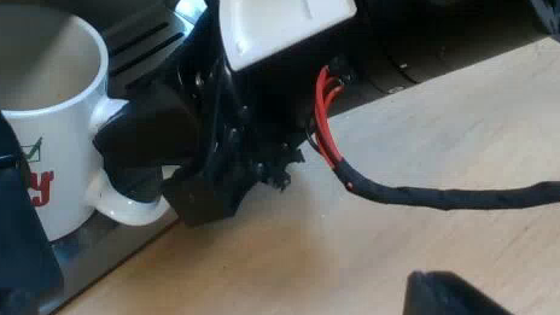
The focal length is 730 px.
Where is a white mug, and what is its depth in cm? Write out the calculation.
Position in the image: (42, 58)
Opposite edges: (22, 5), (104, 214)
Size in the image = sqrt((104 - 22)**2 + (214 - 5)**2) = 225 px
True size ~ 11.1 cm
Distance = focal length * true size / size in the image = 730 * 11.1 / 225 = 36.0 cm
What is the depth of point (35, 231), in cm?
22.3
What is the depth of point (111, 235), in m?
0.40
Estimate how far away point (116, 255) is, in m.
0.42
